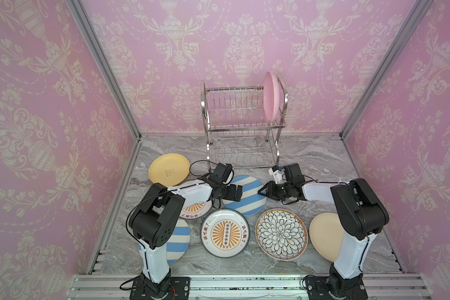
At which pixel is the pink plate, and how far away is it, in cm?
(273, 96), 76.2 cm
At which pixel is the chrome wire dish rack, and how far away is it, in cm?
(238, 136), 123.9 cm
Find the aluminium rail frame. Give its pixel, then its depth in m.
(245, 298), 0.737 m
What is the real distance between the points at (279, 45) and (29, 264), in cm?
111.3
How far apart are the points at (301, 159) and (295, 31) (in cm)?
58.8
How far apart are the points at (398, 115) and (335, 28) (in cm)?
43.2
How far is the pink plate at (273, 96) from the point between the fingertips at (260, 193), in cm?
43.9
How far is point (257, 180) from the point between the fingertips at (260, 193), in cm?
6.9
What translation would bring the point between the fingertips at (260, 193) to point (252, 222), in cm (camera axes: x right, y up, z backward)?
-4.4, -11.0, 7.2
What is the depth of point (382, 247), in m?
0.844
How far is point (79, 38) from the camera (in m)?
0.809
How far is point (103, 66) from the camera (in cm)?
92.6
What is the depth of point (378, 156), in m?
1.000
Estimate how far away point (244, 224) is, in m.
0.891
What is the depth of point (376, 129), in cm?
101.7
